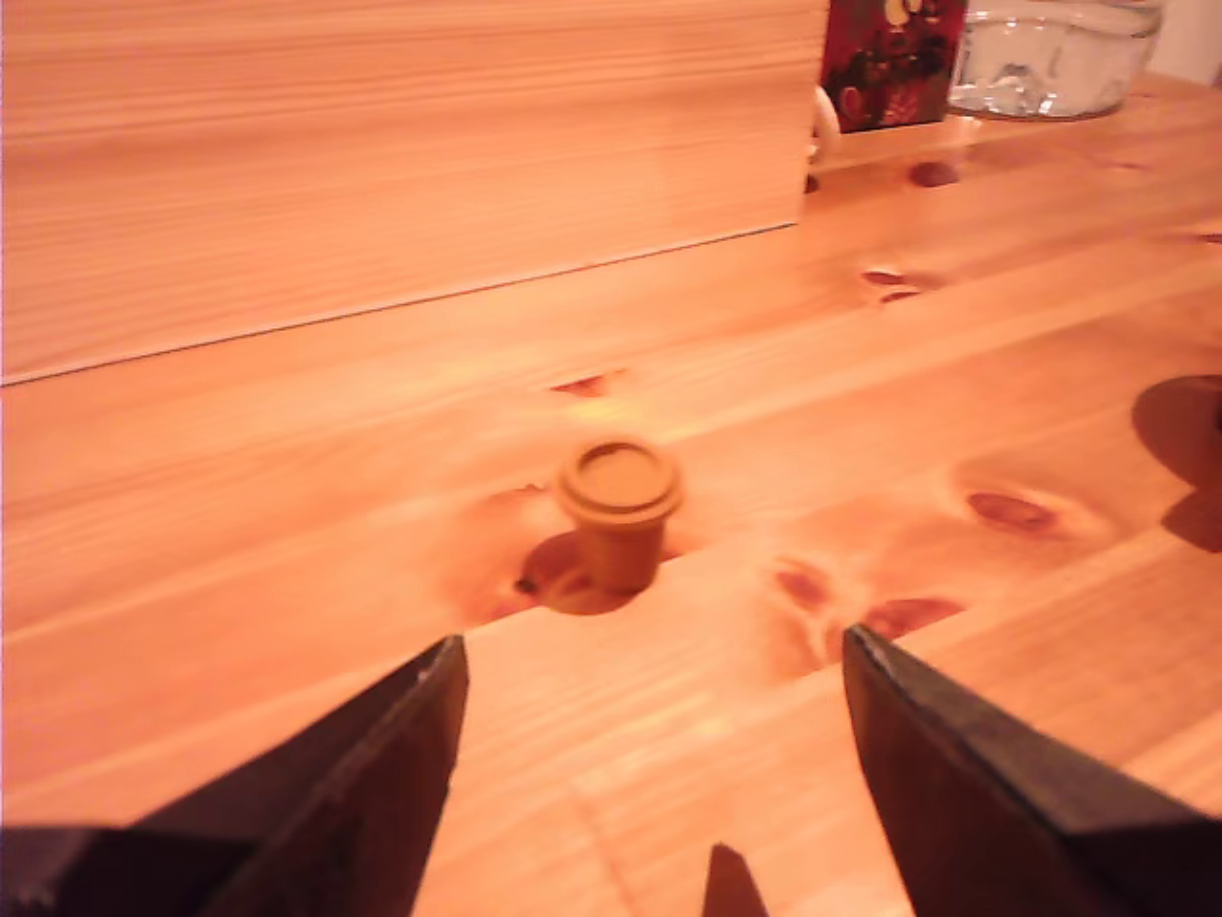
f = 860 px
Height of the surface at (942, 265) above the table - 0.0 centimeters
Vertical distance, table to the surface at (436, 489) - 0.0 centimeters
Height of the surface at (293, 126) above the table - 7.2 centimeters
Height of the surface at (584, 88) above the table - 7.2 centimeters
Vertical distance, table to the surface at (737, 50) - 7.8 centimeters
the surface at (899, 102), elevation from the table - 1.6 centimeters
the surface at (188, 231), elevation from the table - 4.4 centimeters
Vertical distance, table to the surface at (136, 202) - 5.5 centimeters
